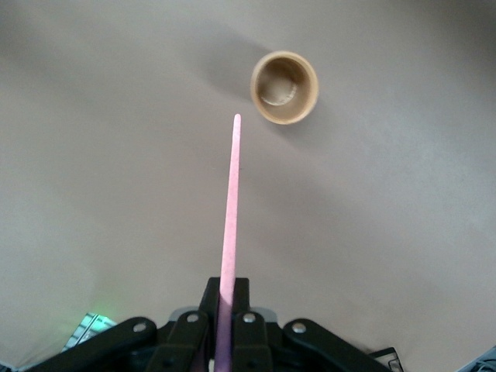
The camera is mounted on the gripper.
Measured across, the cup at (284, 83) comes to 8 cm.
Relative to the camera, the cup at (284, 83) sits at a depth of 46 cm.
